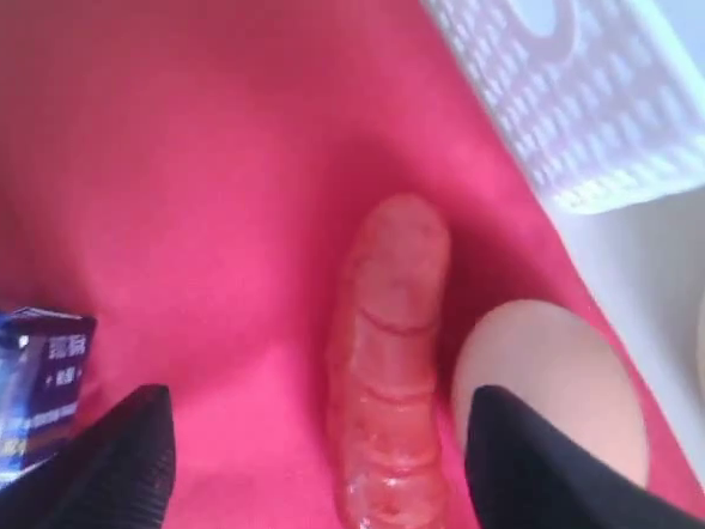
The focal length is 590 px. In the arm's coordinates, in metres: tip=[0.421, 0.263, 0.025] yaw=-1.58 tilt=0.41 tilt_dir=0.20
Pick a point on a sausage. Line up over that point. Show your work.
Sausage: at (393, 383)
Going straight down, the gripper lands at: (332, 406)
Error right in the image: about 0.014 m
Error up in the image: about 0.006 m
Image right, in the arm's axes = (cos(yaw), sin(yaw)) = (cos(-1.58), sin(-1.58)) = (-0.009, -1.000)
Image up, in the arm's axes = (-sin(yaw), cos(yaw)) = (1.000, -0.009)
Move = error right * image right + error up * image up = 0.014 * (-0.009, -1.000) + 0.006 * (1.000, -0.009) = (0.006, -0.014) m
Goal = tip + move = (0.421, 0.263) + (0.006, -0.014) = (0.427, 0.249) m
Length of the move = sqrt(0.006^2 + (-0.014)^2) = 0.015 m
Lined up already (within 0.02 m)? 0.015 < 0.02, so yes
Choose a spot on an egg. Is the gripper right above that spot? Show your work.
Egg: at (549, 383)
Going straight down, the gripper lands at: (332, 406)
Error right in the image: about 0.047 m
Error up in the image: about 0.009 m
Image right, in the arm's axes = (cos(yaw), sin(yaw)) = (cos(-1.58), sin(-1.58)) = (-0.009, -1.000)
Image up, in the arm's axes = (-sin(yaw), cos(yaw)) = (1.000, -0.009)
Move = error right * image right + error up * image up = 0.047 * (-0.009, -1.000) + 0.009 * (1.000, -0.009) = (0.009, -0.047) m
Goal = tip + move = (0.421, 0.263) + (0.009, -0.047) = (0.430, 0.216) m
Length of the move = sqrt(0.009^2 + (-0.047)^2) = 0.048 m
Lined up (within 0.02 m)? 0.048 >= 0.02, so no
